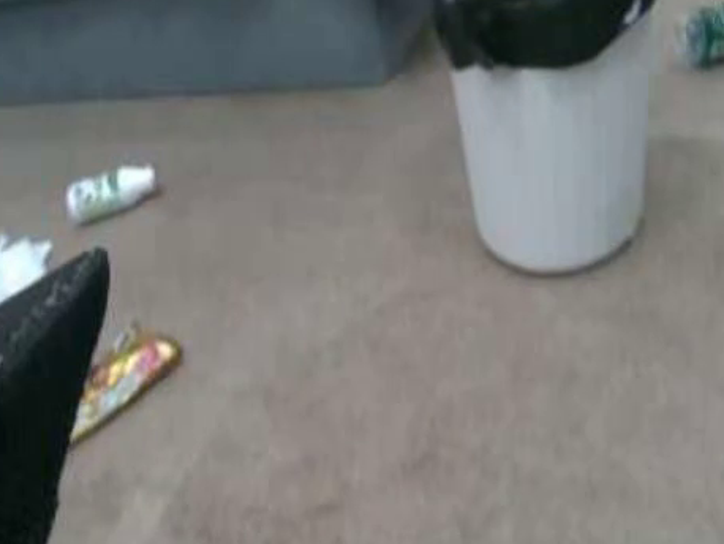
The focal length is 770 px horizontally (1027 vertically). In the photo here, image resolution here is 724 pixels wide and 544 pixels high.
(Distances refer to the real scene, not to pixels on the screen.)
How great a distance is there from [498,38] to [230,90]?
77.8 centimetres

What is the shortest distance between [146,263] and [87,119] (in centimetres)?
52.2

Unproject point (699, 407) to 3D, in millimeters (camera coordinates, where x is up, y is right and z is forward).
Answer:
(-93, 310, 714)

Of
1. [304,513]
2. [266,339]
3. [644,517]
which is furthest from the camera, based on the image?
[266,339]

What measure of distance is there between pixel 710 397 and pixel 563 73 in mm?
267

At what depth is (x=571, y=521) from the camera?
0.661m

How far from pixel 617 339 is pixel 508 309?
12.2 centimetres

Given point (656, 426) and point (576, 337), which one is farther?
point (576, 337)

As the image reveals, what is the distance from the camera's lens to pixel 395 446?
0.763 m

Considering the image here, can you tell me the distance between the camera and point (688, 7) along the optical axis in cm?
126.9

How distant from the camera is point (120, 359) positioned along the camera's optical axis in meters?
0.906

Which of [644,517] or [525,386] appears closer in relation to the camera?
[644,517]

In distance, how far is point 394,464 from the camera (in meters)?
0.748

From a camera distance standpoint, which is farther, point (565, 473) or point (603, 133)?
point (603, 133)

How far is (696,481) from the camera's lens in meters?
0.662

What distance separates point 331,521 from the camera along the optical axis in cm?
71.5

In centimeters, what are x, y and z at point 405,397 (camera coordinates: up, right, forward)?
(-9.9, 4.6, 80.6)

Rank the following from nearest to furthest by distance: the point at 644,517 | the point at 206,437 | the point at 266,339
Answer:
the point at 644,517
the point at 206,437
the point at 266,339

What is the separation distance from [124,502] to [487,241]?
464 millimetres

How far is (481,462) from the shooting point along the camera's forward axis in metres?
0.725

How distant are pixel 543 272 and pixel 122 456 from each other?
49.1 centimetres

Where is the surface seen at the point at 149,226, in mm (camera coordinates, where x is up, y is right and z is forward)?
(50, -319, 1165)

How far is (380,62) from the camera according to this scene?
4.281 ft
